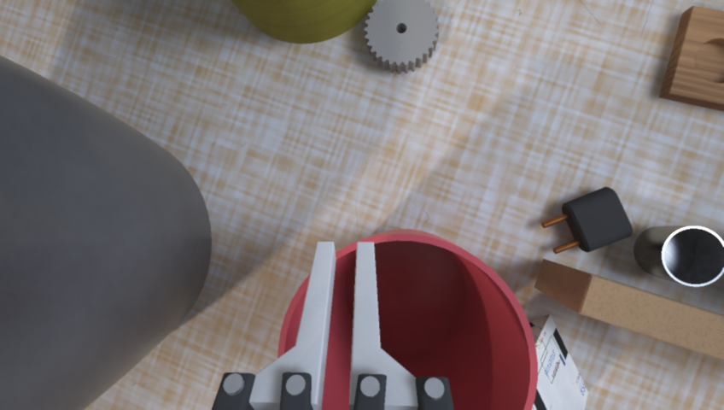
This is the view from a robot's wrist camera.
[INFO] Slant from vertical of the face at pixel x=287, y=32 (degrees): 2 deg
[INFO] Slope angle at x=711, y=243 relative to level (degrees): 90 deg
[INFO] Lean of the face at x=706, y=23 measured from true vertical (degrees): 90 deg
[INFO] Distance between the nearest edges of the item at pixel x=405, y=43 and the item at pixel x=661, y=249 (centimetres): 19.0 centimetres
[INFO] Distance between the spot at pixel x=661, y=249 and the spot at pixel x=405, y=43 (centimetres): 21.1 centimetres
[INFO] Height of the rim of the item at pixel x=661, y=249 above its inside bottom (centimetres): 2.3 centimetres
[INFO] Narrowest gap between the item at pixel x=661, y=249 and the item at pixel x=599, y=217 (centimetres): 0.9 centimetres
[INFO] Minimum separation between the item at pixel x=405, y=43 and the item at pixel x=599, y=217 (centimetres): 13.9 centimetres
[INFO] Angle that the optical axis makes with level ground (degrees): 83 deg
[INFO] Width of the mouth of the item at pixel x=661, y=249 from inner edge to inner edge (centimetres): 3.4 centimetres
